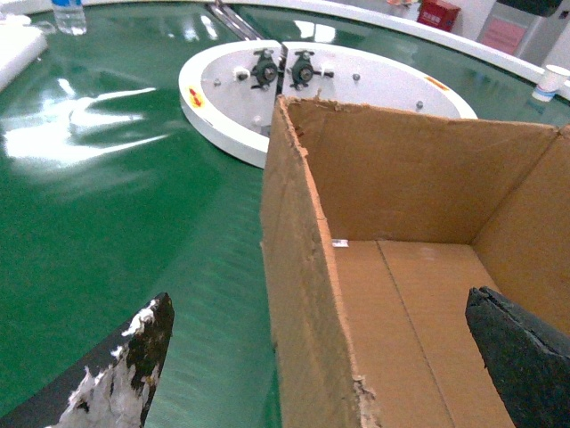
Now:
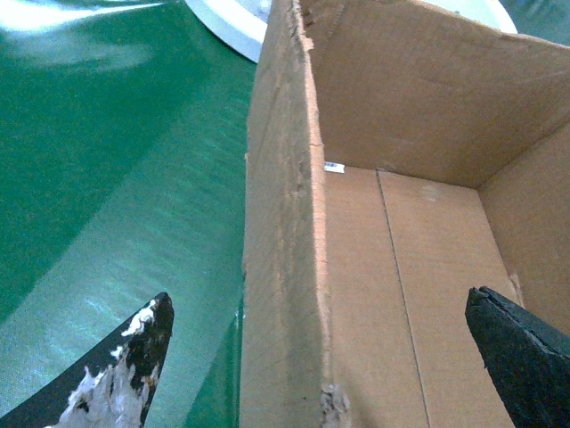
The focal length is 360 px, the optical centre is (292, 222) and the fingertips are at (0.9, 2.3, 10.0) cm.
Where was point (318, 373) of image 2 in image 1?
[349, 371]
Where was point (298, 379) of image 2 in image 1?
[336, 388]
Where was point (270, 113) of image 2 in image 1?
[281, 204]
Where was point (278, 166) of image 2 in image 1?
[294, 241]
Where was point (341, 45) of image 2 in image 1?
[327, 146]
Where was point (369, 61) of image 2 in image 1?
[351, 154]
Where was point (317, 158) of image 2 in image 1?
[323, 228]
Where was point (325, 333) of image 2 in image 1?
[349, 342]
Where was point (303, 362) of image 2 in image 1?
[337, 372]
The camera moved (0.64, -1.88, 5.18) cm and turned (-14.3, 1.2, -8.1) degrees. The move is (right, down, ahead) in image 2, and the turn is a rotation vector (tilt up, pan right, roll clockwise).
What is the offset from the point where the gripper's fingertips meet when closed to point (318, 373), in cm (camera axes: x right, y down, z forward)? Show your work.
In image 1: (349, 371)
Lens distortion: small
With the camera's turn undone = (349, 371) rotated by (14.3, -1.2, 8.1) degrees = (324, 279)
Shift in y = 279 - 373 = -94 px
Pixels from centre = 279 - 222 = 57 px
Depth = (focal length * move down - pixels from centre * move ahead) / shift = (360 * (-1.88) - 57 * 5.18) / (-94) = (-676.8 - 295.26) / (-94) = -972.06 / (-94) = 10.3 cm
Right of the camera = (x - centre x) * depth / focal length = (318 - 292) * 10.3 / 360 = 0.7 cm
Down from the camera = (y - centre y) * depth / focal length = (373 - 222) * 10.3 / 360 = 4.3 cm
Offset = (right, down, depth) - fingertips = (0.7, 4.3, 10.3) - (0.9, 2.3, 10.0) = (-0.2, 2.0, 0.3) cm
Would the fingertips close on that exact spot? no
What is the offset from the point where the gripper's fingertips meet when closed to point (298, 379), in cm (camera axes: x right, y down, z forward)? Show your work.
In image 1: (336, 388)
Lens distortion: small
With the camera's turn undone = (336, 388) rotated by (14.3, -1.2, 8.1) degrees = (309, 292)
Shift in y = 292 - 379 = -87 px
Pixels from centre = 292 - 222 = 70 px
Depth = (focal length * move down - pixels from centre * move ahead) / shift = (360 * (-1.88) - 70 * 5.18) / (-87) = (-676.8 - 362.6) / (-87) = -1039.4 / (-87) = 11.9 cm
Right of the camera = (x - centre x) * depth / focal length = (298 - 292) * 11.9 / 360 = 0.2 cm
Down from the camera = (y - centre y) * depth / focal length = (379 - 222) * 11.9 / 360 = 5.2 cm
Offset = (right, down, depth) - fingertips = (0.2, 5.2, 11.9) - (0.9, 2.3, 10.0) = (-0.7, 2.9, 1.9) cm
Would the fingertips close on that exact spot? no
